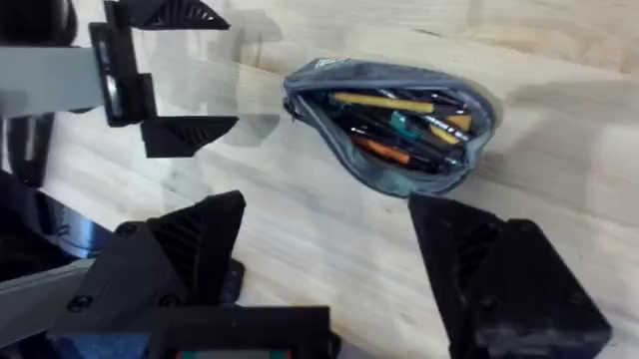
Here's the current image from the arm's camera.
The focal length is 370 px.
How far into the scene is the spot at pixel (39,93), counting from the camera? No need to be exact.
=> 32 centimeters
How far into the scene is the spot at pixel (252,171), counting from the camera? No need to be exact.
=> 53 centimeters
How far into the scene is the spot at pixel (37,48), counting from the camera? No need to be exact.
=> 32 centimeters
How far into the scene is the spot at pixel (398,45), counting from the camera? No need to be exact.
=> 42 centimeters
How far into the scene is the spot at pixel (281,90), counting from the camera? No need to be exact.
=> 49 centimeters
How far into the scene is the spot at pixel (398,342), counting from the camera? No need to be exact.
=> 47 centimeters
